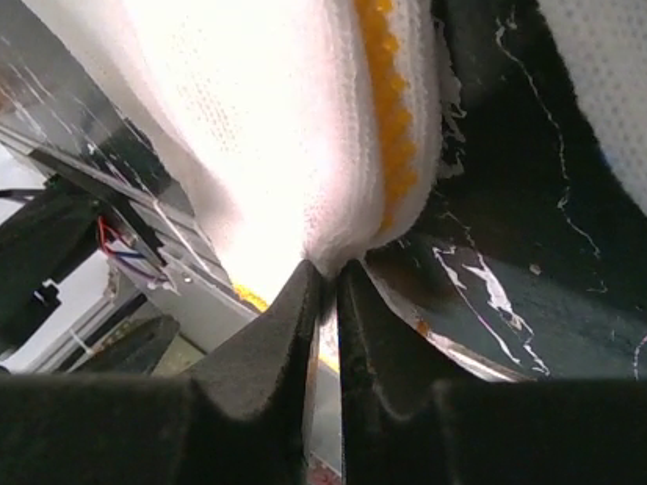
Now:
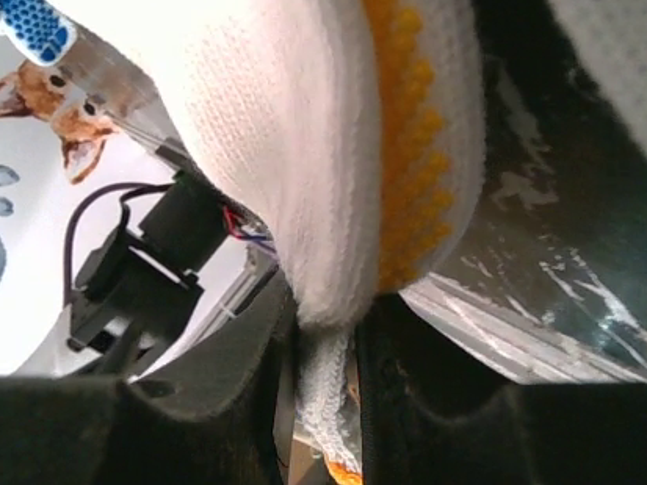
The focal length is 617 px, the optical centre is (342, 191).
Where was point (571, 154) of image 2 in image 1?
[484, 118]
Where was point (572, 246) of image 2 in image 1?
[466, 225]
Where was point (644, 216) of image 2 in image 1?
[537, 180]
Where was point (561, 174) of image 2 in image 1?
[471, 141]
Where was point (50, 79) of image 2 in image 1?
out of view
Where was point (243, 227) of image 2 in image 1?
[115, 242]
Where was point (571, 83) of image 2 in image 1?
[497, 42]
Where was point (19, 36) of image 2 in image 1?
out of view
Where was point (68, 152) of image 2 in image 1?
out of view
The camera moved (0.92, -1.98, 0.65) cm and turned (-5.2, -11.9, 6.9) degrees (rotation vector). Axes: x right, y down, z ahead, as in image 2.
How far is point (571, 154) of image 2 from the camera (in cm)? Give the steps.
In image 1: (484, 118)
Lens distortion: small
Without the rotation = (484, 118) rotated by (5.2, 11.9, -6.9) degrees = (617, 26)
Parallax in y = 26 - 154 = -128 px
Pixels from centre = 26 - 191 = -165 px
Depth = (focal length × move down - pixels from centre × move ahead) / parallax = (617 × (-1.98) - (-165) × 0.65) / (-128) = (-1221.66 - (-107.25)) / (-128) = -1114.41 / (-128) = 8.7 cm
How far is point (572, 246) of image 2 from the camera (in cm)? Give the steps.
In image 1: (466, 225)
Lens distortion: small
Without the rotation = (466, 225) rotated by (5.2, 11.9, -6.9) degrees = (607, 145)
Parallax in y = 145 - 246 = -101 px
Pixels from centre = 145 - 191 = -46 px
Depth = (focal length × move down - pixels from centre × move ahead) / parallax = (617 × (-1.98) - (-46) × 0.65) / (-101) = (-1221.66 - (-29.9)) / (-101) = -1191.76 / (-101) = 11.8 cm
